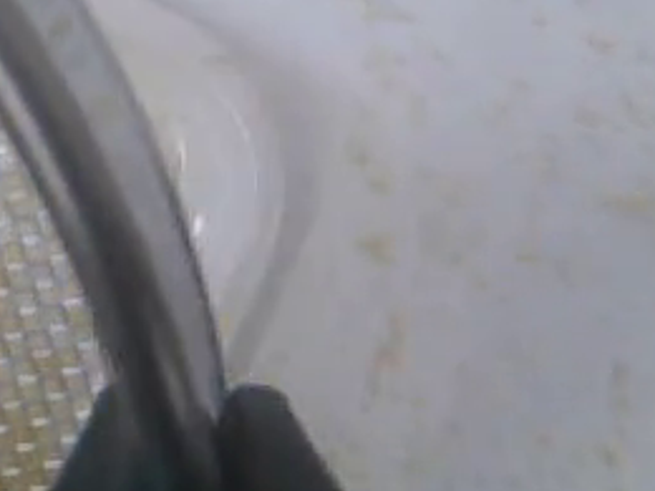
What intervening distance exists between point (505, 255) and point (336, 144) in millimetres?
36

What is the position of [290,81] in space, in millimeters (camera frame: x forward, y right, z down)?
(215, -6, -28)

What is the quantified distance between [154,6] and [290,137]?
33 millimetres

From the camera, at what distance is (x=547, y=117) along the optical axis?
224mm

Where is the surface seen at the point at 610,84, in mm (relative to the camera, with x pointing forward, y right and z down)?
(225, 49, -28)

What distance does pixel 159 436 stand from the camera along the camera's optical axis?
0.100 m

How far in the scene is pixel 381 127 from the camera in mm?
219

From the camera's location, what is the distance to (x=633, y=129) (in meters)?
0.227

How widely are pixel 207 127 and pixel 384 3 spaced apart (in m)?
0.037

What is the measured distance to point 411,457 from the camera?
0.231 meters

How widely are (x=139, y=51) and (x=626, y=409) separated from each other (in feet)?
0.355

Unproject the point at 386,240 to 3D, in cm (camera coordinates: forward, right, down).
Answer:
(22.3, 1.0, -0.1)

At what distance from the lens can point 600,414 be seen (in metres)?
0.235

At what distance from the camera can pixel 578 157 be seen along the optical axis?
22.6 cm

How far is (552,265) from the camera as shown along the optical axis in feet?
0.751

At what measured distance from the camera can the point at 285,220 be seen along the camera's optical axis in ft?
0.718
